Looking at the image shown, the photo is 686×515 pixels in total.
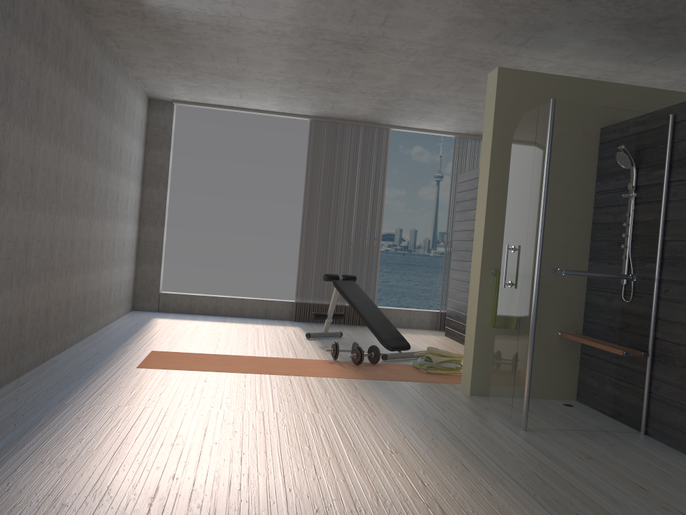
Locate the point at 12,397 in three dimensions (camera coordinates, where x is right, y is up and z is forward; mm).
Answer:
(-1953, -829, 3510)

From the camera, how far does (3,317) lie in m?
3.63

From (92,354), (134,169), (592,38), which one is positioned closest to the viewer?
(592,38)

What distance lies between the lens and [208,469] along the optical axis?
2.68 m

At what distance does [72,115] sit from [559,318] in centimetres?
390

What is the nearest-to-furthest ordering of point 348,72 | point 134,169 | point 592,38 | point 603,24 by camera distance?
point 603,24 → point 592,38 → point 348,72 → point 134,169

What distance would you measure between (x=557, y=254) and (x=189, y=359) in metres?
3.07

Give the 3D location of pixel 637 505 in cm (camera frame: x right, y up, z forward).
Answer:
(132, -112, 267)

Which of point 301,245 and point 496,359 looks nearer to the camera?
point 496,359

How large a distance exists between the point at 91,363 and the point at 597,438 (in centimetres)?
363

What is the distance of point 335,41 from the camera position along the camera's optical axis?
16.3ft

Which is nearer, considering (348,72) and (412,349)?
(348,72)

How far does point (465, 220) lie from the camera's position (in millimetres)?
7451

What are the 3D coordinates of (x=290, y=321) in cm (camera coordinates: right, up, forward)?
(-71, -86, 802)

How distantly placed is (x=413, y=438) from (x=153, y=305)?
530 cm

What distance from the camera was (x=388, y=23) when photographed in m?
4.50

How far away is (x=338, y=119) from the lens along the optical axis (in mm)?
7974

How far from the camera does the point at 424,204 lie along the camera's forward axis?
37778 millimetres

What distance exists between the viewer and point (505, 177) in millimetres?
4540

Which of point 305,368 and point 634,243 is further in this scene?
point 305,368

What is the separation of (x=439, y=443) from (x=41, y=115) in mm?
3325

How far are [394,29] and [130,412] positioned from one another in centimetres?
333

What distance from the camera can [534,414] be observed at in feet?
12.2
